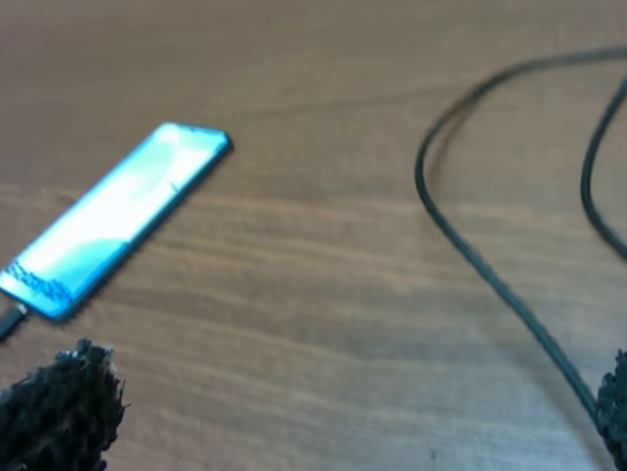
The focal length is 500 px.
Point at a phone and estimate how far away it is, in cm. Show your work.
Pixel: (65, 263)
Edges: (23, 304), (212, 129)
Size in the image = √((212 − 23)² + (304 − 129)²) = 258 px
Actual size ≈ 15.9 cm
Depth = focal length × actual size / size in the image = 500 × 15.9 / 258 = 30.8 cm
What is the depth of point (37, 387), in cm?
7.3
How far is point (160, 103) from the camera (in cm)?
43.7
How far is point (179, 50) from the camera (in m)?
0.512
